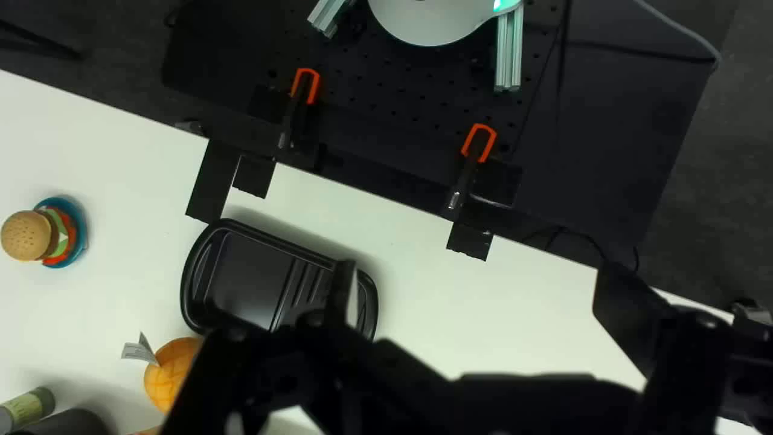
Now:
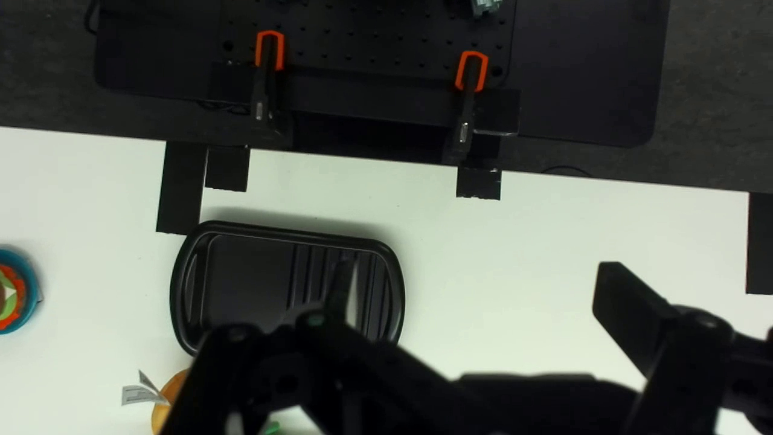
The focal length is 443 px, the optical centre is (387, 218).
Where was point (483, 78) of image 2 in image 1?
[488, 152]
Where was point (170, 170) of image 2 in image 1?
[207, 164]
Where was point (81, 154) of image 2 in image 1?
[139, 135]
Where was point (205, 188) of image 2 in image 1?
[232, 188]
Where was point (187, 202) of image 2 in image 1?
[215, 195]
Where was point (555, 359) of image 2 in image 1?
hidden
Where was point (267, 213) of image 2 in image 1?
[278, 222]
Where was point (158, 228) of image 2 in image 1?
[187, 212]
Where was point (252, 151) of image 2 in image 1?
[278, 164]
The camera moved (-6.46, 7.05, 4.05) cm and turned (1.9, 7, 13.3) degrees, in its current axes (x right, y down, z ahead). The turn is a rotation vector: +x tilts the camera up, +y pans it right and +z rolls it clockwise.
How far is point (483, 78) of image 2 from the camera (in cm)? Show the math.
In image 1: (488, 152)
Lens distortion: small
Corrected for the turn = (488, 152) rotated by (-1.9, -7, -13.3) degrees = (417, 153)
Parallax in y = 153 − 78 = 75 px
Pixels from centre = 153 − 218 = -65 px
Depth = (focal length × move down − pixels from centre × move ahead) ÷ parallax = (443 × 7.05 − (-65) × 4.05) ÷ 75 = (3123.15 − (-263.25)) ÷ 75 = 3386.4 ÷ 75 = 45.2 cm
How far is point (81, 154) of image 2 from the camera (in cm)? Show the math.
In image 1: (139, 135)
Lens distortion: small
Corrected for the turn = (139, 135) rotated by (-1.9, -7, -13.3) degrees = (52, 214)
Parallax in y = 214 − 154 = 60 px
Pixels from centre = 214 − 218 = -4 px
Depth = (focal length × move down − pixels from centre × move ahead) ÷ parallax = (443 × 7.05 − (-4) × 4.05) ÷ 60 = (3123.15 − (-16.2)) ÷ 60 = 3139.35 ÷ 60 = 52.3 cm
